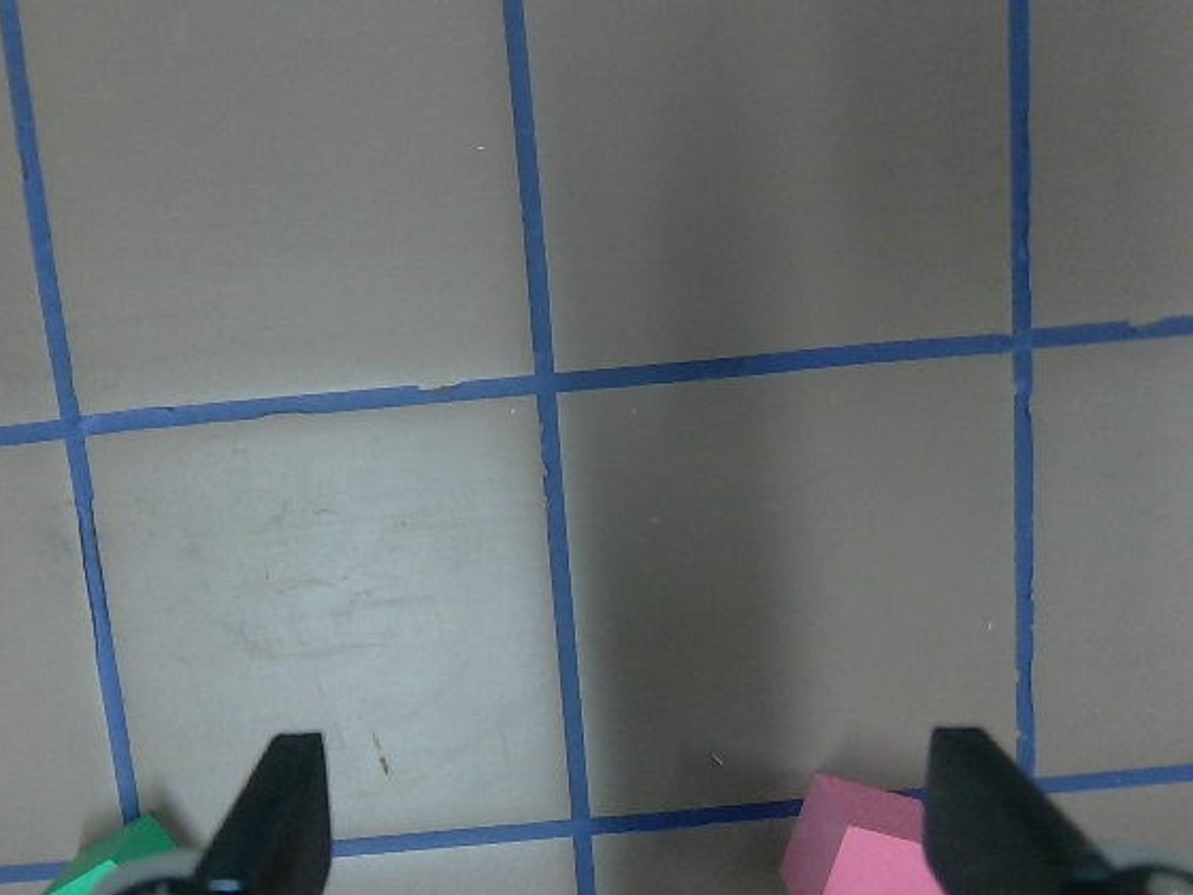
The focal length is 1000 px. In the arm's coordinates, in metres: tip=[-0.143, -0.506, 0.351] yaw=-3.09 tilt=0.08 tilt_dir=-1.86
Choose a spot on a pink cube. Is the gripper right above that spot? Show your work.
Pink cube: pixel (865, 893)
Spot straight below the gripper: (574, 492)
Gap right in the image: about 0.139 m
Gap up in the image: about -0.193 m
Image right, in the arm's axes = (cos(yaw), sin(yaw)) = (cos(-3.09), sin(-3.09)) = (-0.999, -0.052)
Image up, in the arm's axes = (-sin(yaw), cos(yaw)) = (0.052, -0.999)
Move = gap right * image right + gap up * image up = 0.139 * (-0.999, -0.052) + (-0.193) * (0.052, -0.999) = (-0.149, 0.186) m
Goal = tip + move = (-0.143, -0.506) + (-0.149, 0.186) = (-0.292, -0.320) m
Length of the move = sqrt((-0.149)^2 + 0.186^2) = 0.238 m
Lined up (within 0.02 m)? 0.238 >= 0.02, so no
